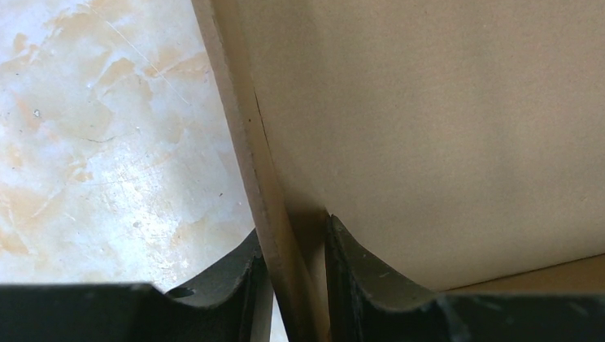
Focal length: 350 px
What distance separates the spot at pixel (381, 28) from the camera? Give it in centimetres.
roughly 14 centimetres
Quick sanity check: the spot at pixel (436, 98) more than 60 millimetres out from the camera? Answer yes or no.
yes
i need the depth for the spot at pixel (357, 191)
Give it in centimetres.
roughly 15 centimetres
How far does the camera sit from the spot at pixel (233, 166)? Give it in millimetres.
roughly 146 millimetres
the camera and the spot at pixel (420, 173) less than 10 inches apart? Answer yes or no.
yes
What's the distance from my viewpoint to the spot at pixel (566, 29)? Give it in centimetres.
roughly 14 centimetres
